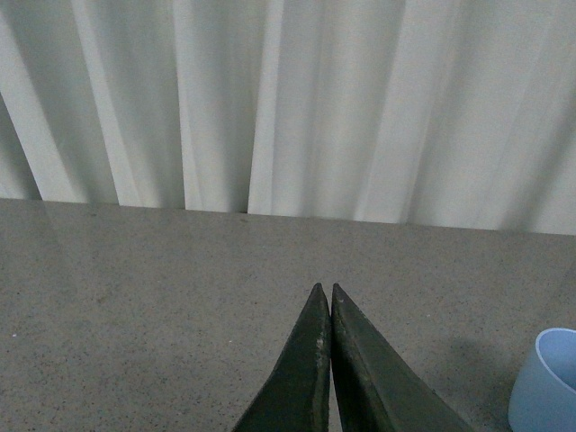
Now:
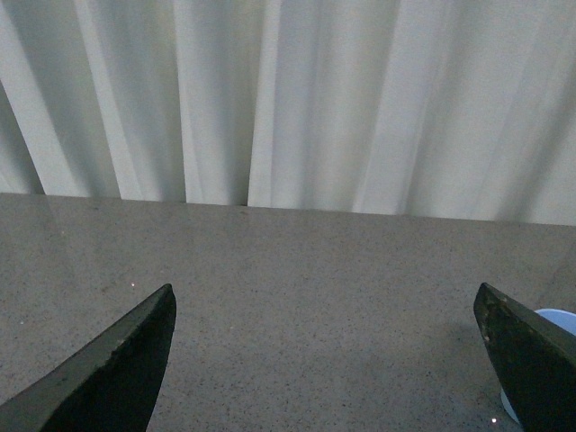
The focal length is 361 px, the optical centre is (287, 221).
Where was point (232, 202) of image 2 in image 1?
[232, 210]
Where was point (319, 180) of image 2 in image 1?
[321, 187]
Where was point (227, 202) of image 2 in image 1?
[227, 209]
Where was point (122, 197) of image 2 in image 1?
[120, 203]
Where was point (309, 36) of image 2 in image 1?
[311, 42]
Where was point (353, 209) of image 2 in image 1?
[355, 217]
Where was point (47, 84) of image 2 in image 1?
[44, 88]
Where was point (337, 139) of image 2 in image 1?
[339, 146]
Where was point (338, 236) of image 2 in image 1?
[340, 245]
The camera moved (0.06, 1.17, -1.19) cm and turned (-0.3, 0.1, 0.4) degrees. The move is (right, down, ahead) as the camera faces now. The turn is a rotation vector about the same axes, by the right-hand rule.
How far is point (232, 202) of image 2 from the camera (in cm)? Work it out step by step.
Match in image 1: (232, 210)
Lens distortion: small
Corrected for the turn = (232, 210) rotated by (0.3, -0.1, -0.4) degrees = (231, 208)
Shift in y = 208 - 202 = 6 px, too small to triangulate
Depth ≈ 73.0 cm
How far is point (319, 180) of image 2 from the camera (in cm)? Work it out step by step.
Match in image 1: (321, 187)
Lens distortion: small
Corrected for the turn = (321, 187) rotated by (0.3, -0.1, -0.4) degrees = (320, 185)
Shift in y = 185 - 180 = 5 px, too small to triangulate
Depth ≈ 69.9 cm
